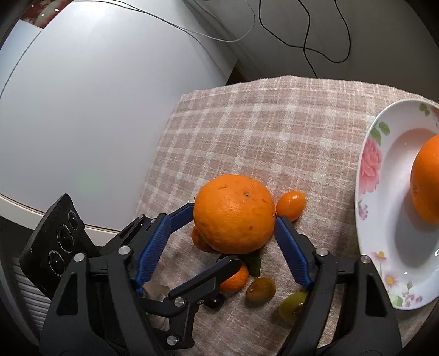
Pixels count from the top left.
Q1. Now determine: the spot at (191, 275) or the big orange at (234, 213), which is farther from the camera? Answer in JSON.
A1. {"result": "spot at (191, 275)"}

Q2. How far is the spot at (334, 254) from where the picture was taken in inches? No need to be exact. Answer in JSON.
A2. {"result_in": 4}

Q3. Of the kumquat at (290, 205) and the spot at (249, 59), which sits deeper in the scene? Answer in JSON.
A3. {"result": "spot at (249, 59)"}

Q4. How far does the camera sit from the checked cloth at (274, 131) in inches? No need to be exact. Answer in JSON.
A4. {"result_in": 7}

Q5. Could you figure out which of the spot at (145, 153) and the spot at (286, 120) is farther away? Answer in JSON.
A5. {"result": "spot at (145, 153)"}

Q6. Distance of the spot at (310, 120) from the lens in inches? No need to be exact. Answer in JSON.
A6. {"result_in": 6}

